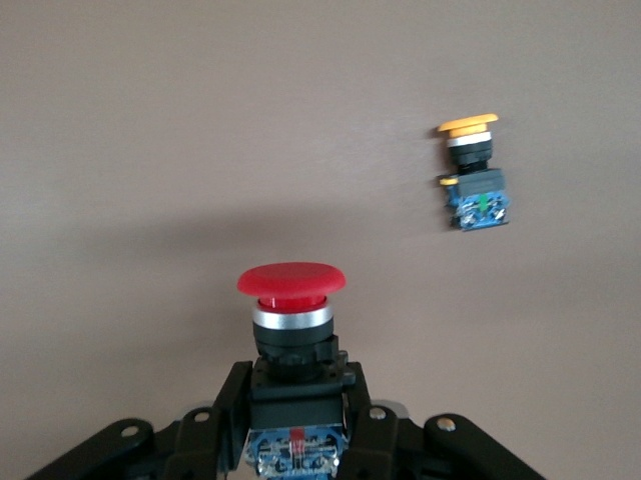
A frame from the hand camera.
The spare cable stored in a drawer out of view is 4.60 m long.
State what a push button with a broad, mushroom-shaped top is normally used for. It is normally pressed by hand to trigger or stop a machine, often as an emergency stop.
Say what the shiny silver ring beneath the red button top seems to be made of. It seems to be made of metal.
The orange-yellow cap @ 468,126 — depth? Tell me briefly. The orange-yellow cap @ 468,126 appears at a camera distance of 10.2 inches.
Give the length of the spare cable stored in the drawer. The spare cable is 4.60 m long.
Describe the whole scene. A black gripper at the bottom of the view holds a push button with a red mushroom-shaped top. A second button with a yellow top lies on a plain grey-beige surface toward the upper right. Both have dark bodies with blue parts at the base.
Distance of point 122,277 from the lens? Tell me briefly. In this image, the depth of point 122,277 is roughly 11.7 inches.
